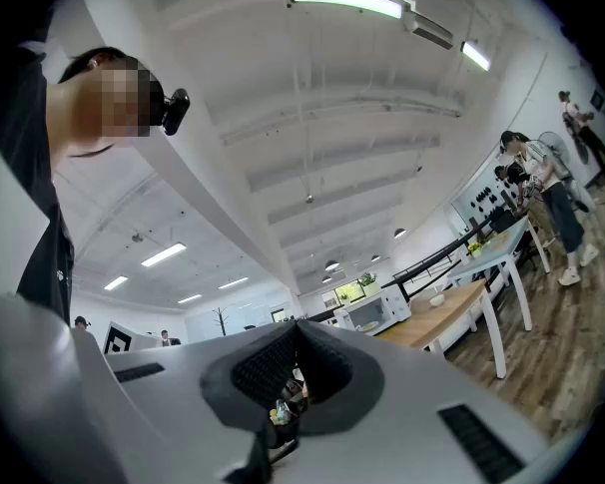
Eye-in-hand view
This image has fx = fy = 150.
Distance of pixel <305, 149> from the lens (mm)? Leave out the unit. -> 2603
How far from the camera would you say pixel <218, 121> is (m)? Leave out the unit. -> 1.491
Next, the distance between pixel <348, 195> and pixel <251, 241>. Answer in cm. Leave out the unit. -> 341.6
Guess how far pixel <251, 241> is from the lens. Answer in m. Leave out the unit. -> 1.944
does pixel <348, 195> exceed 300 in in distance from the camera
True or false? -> false
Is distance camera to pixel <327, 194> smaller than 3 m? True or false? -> false
